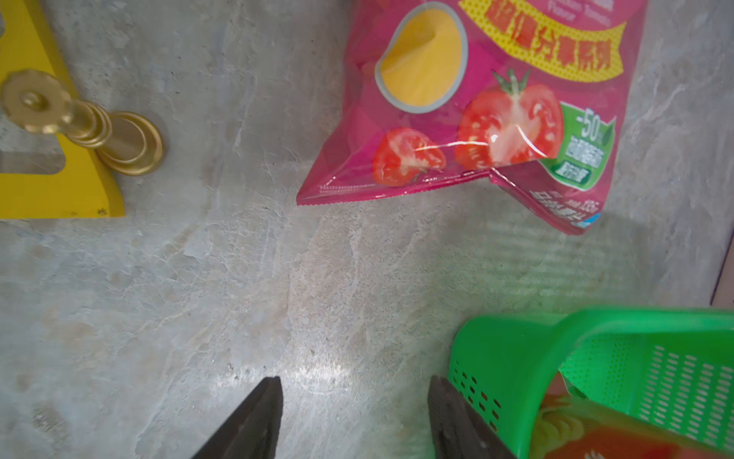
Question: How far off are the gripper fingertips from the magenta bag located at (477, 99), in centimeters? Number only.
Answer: 12.3

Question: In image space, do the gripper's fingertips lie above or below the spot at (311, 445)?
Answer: above

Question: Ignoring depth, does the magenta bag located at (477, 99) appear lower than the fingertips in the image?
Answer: no

